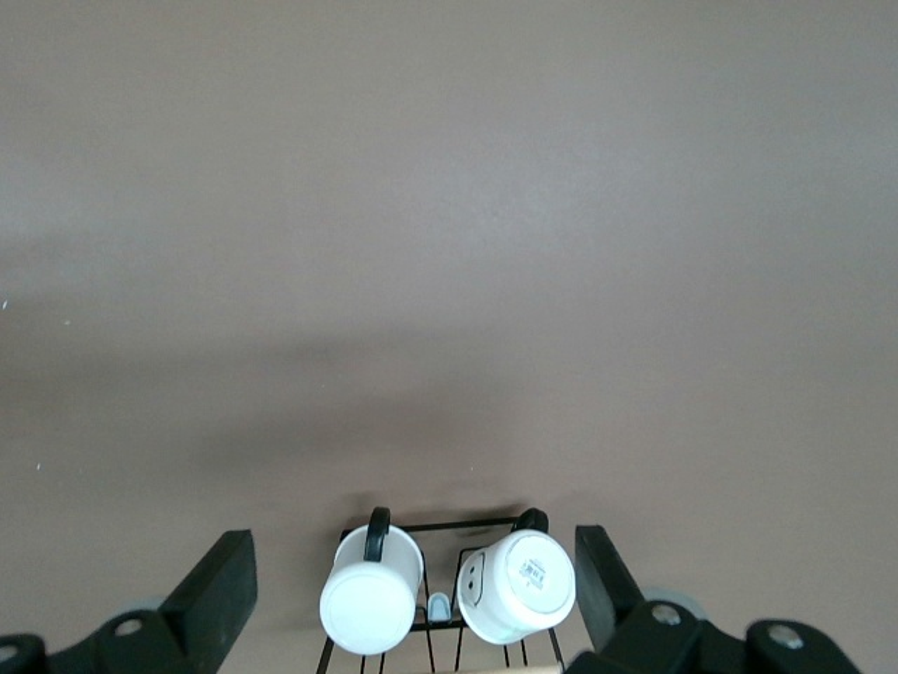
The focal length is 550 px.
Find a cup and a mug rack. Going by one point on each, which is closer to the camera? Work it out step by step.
Cup: pixel (369, 597), depth ~ 48.6 cm
Mug rack: pixel (531, 520), depth ~ 56.8 cm
Comparison: 48.6 < 56.8
Closer to the camera: cup
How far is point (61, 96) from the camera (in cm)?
55.4
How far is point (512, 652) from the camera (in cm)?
63.9
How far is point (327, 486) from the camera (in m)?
0.628
